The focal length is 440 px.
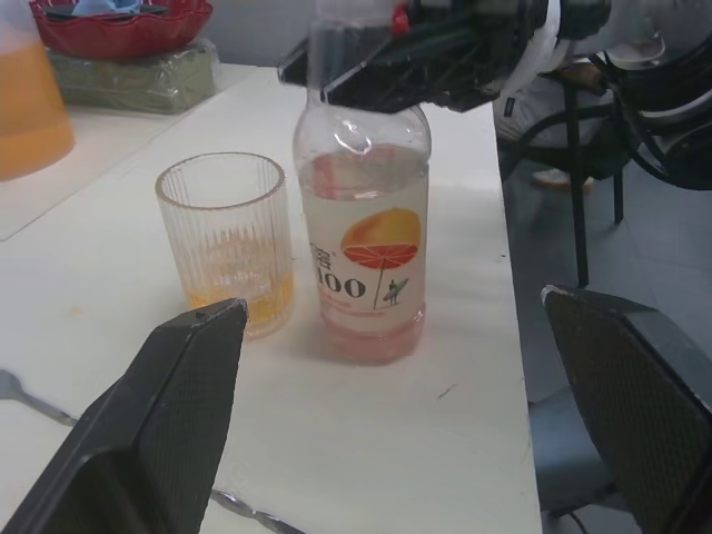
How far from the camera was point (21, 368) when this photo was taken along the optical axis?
244mm

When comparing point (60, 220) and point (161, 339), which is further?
point (60, 220)

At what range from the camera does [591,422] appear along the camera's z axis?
0.082 m

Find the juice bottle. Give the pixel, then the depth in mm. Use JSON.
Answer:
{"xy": [367, 250], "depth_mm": 202}

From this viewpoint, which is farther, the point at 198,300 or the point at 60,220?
the point at 60,220

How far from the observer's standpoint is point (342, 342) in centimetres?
24.8

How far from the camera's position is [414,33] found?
157 millimetres

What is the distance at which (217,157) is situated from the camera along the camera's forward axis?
0.256m

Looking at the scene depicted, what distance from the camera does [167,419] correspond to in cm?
6.2

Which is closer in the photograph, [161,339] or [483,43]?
[161,339]

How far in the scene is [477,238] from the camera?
355mm

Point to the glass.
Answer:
(228, 238)

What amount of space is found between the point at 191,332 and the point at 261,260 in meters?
0.160

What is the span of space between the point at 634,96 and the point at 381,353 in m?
0.228

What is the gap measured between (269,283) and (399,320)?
0.074 metres

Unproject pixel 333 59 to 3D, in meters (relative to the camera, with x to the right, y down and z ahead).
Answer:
(-0.008, -0.074, 0.156)

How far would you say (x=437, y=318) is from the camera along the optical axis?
0.931ft

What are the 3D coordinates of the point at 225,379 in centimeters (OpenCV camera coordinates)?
(-2.5, 2.2, 8.5)
